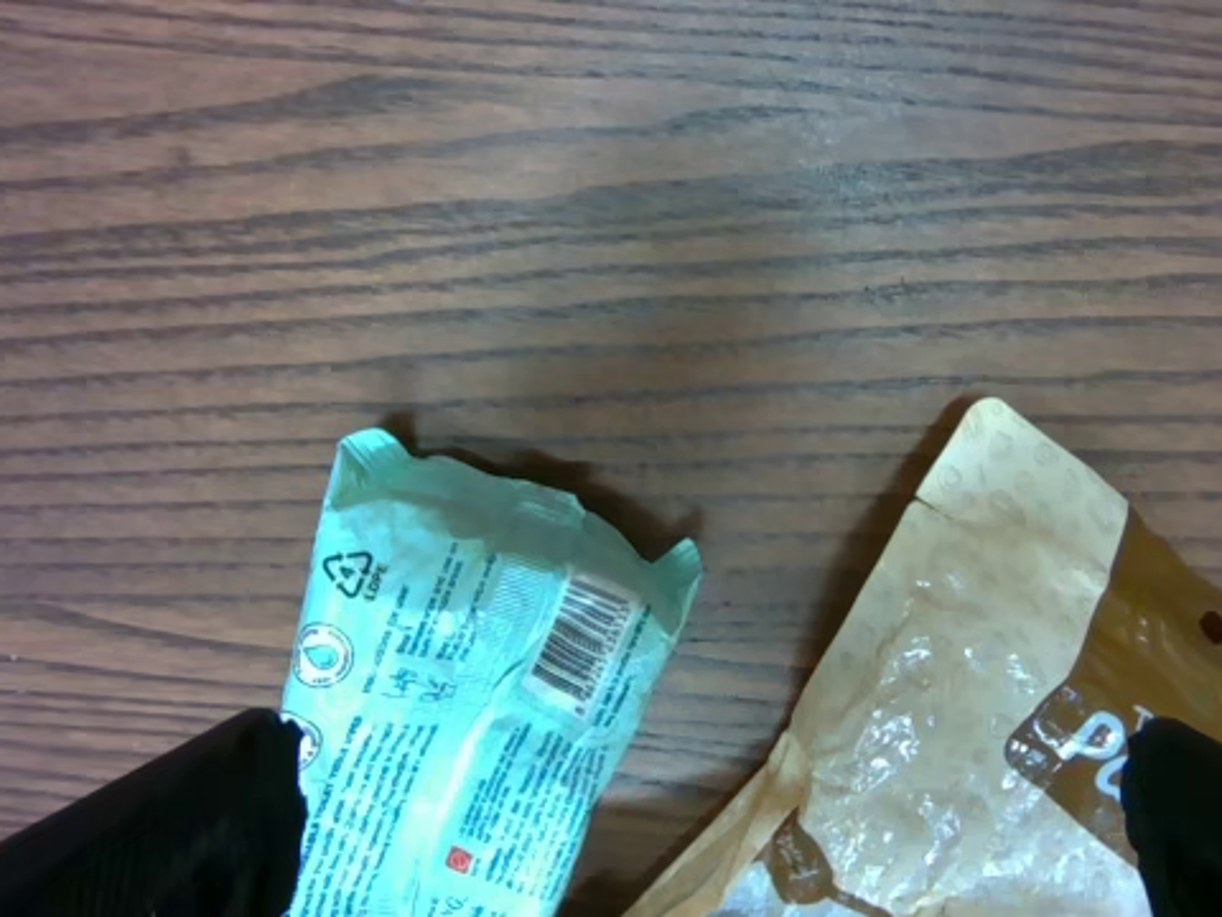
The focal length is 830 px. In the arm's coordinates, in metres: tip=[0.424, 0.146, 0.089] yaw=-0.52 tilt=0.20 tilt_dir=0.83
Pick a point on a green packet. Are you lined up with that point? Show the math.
Green packet: pixel (492, 615)
Spot straight below the gripper: (713, 514)
Gap right in the picture ≈ -0.045 m
Gap up in the picture ≈ -0.014 m
Picture right, in the arm's axes = (cos(yaw), sin(yaw)) = (cos(-0.52), sin(-0.52)) = (0.868, -0.497)
Picture up, in the arm's axes = (-sin(yaw), cos(yaw)) = (0.497, 0.868)
Move = gap right * picture right + gap up * picture up = -0.045 * (0.868, -0.497) + (-0.014) * (0.497, 0.868) = (-0.046, 0.010) m
Target = tip + move = (0.424, 0.146) + (-0.046, 0.010) = (0.378, 0.156) m
Length of the move = sqrt((-0.046)^2 + 0.010^2) = 0.047 m
Lined up (within 0.02 m)? 0.047 >= 0.02, so no
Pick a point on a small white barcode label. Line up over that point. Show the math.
Small white barcode label: pixel (599, 607)
Spot straight below the gripper: (713, 514)
Gap right in the picture ≈ -0.023 m
Gap up in the picture ≈ -0.013 m
Picture right, in the arm's axes = (cos(yaw), sin(yaw)) = (cos(-0.52), sin(-0.52)) = (0.868, -0.497)
Picture up, in the arm's axes = (-sin(yaw), cos(yaw)) = (0.497, 0.868)
Move = gap right * picture right + gap up * picture up = -0.023 * (0.868, -0.497) + (-0.013) * (0.497, 0.868) = (-0.026, 0.000) m
Target = tip + move = (0.424, 0.146) + (-0.026, 0.000) = (0.398, 0.146) m
Length of the move = sqrt((-0.026)^2 + 0.000^2) = 0.026 m
Lined up already (within 0.02 m)? 0.026 >= 0.02, so no
